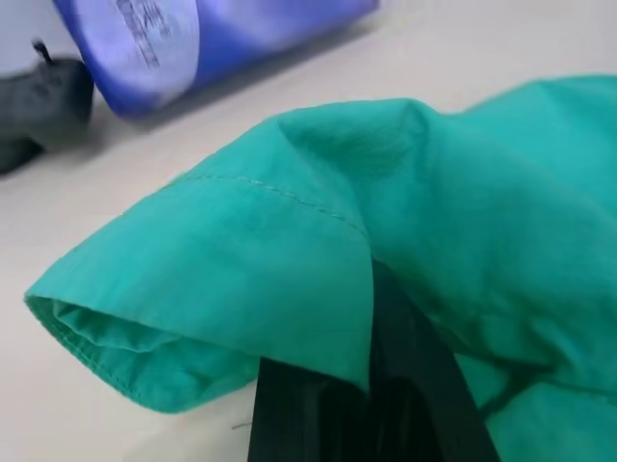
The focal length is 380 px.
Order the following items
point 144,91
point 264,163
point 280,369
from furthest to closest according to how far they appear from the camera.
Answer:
point 144,91
point 264,163
point 280,369

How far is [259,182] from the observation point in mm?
75

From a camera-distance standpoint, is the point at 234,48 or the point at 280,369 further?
the point at 234,48

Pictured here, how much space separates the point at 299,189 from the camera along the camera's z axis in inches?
3.04

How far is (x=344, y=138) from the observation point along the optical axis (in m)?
0.09

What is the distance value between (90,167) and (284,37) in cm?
19.0

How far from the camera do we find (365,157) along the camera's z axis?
9.3 cm

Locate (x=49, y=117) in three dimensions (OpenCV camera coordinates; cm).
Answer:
(-18.8, -8.3, 27.3)

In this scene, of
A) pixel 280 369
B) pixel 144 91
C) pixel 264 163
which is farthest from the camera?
pixel 144 91

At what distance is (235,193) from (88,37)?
10.71 inches

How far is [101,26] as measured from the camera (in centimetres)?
26.7

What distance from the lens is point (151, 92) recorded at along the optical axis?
0.948ft

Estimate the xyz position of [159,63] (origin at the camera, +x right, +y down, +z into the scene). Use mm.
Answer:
(-112, -127, 285)

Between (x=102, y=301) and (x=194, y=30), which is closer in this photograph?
(x=102, y=301)

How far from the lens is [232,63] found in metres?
0.31

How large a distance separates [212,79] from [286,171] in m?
0.27

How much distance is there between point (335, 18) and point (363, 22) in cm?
6.2

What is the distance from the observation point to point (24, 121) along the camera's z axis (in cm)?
26.9

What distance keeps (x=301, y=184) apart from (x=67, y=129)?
28.7 centimetres

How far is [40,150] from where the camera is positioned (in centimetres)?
32.8

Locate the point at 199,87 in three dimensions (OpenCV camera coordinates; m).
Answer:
(-0.089, -0.118, 0.310)

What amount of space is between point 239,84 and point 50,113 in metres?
0.15

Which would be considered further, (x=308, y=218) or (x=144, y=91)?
(x=144, y=91)
